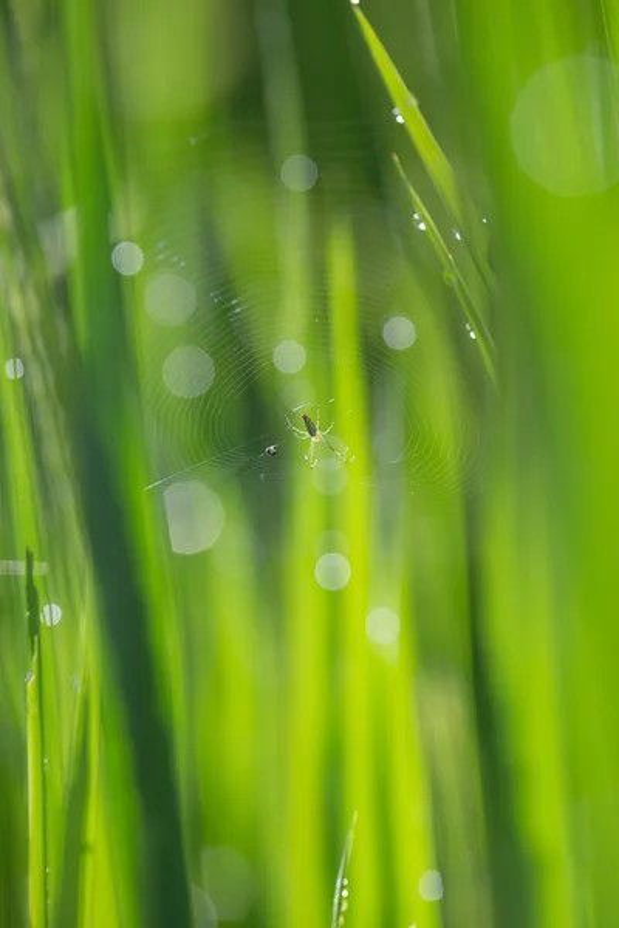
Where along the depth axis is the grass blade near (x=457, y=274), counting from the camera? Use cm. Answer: approximately 34.7 cm
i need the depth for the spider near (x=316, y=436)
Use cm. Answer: approximately 35.2 cm
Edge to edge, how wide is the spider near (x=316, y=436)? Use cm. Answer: approximately 1.2 cm
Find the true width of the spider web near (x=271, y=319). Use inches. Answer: approximately 4.2 in
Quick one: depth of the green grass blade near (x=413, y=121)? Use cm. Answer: approximately 34.4 cm
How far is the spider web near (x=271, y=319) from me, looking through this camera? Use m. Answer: approximately 0.352 m
